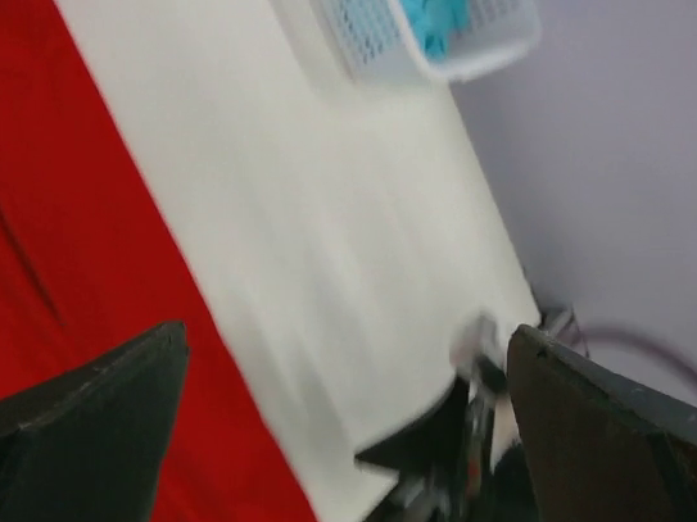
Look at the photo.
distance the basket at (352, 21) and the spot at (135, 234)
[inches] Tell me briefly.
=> Somewhere around 11.7 inches.
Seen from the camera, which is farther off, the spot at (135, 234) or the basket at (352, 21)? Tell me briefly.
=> Probably the basket at (352, 21).
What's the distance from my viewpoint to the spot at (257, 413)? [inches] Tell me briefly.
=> The camera is 16.9 inches from the spot at (257, 413).
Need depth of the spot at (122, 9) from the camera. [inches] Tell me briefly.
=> Its depth is about 15.9 inches.
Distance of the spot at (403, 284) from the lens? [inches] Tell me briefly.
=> Around 21.9 inches.
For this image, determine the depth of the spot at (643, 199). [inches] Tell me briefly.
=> Roughly 25.7 inches.
